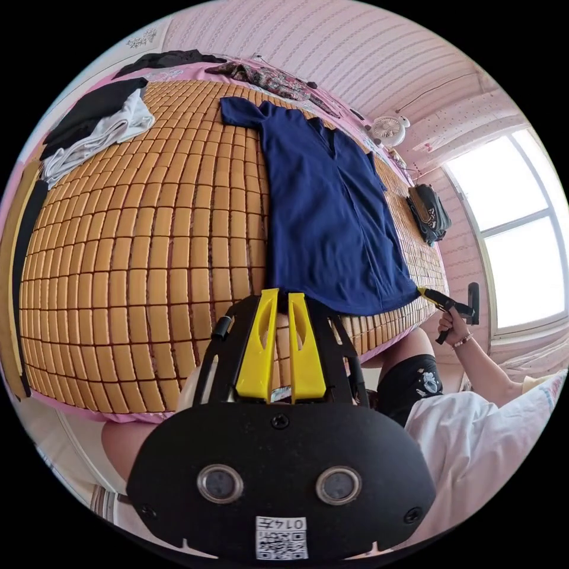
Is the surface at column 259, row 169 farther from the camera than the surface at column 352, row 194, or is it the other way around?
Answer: the surface at column 352, row 194
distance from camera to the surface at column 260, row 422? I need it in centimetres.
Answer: 4.4 cm
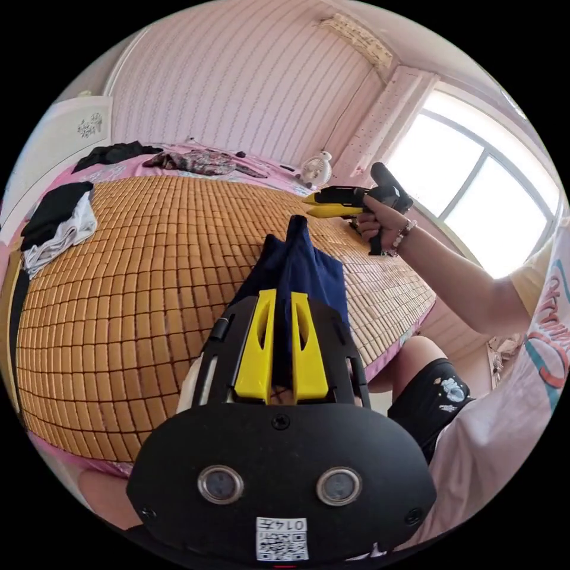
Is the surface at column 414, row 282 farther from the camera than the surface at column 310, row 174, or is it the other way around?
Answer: the surface at column 310, row 174
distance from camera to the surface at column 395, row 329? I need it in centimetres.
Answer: 40.2 cm
